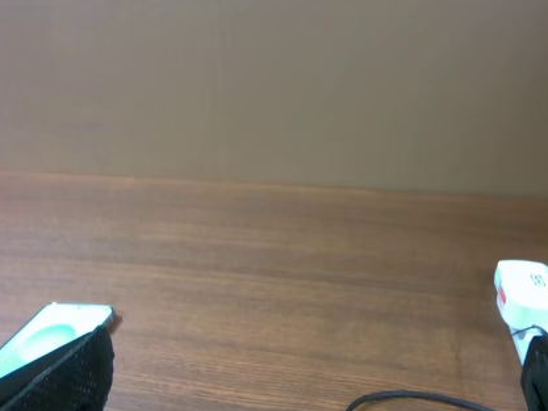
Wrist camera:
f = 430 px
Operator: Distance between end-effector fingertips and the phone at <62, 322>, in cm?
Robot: I'd put it at 36.1 cm.
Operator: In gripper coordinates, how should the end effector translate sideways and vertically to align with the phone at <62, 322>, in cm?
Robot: It's 22.5 cm to the left and 18.0 cm down in the gripper's frame.
